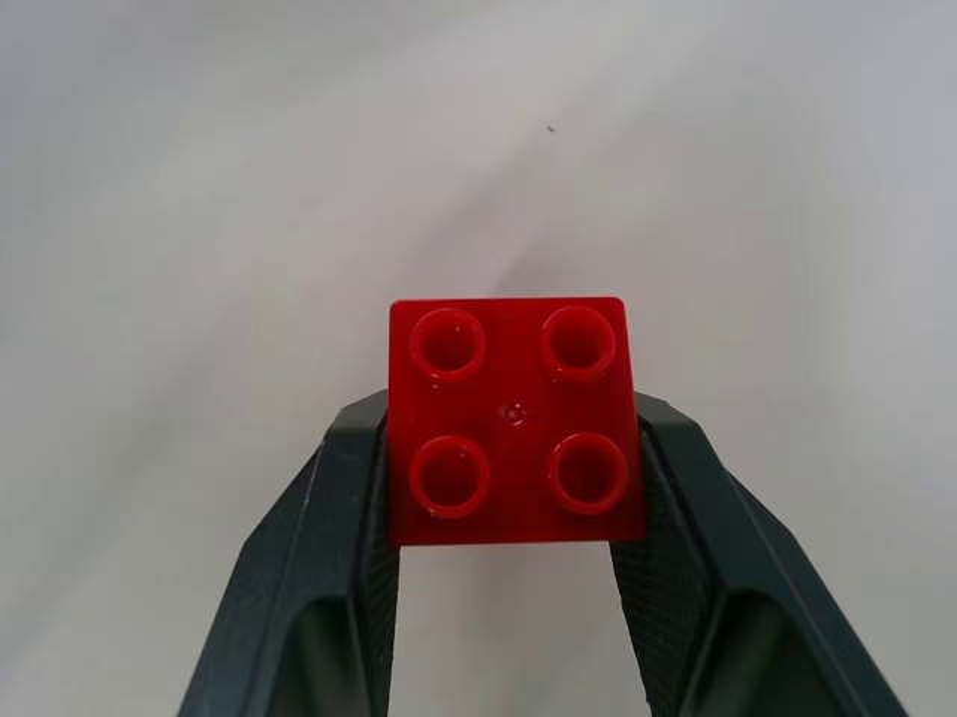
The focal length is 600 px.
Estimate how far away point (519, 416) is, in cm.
7.6
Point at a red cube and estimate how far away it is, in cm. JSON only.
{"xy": [513, 436], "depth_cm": 7.5}
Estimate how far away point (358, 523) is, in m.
0.062
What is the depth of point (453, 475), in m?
0.074
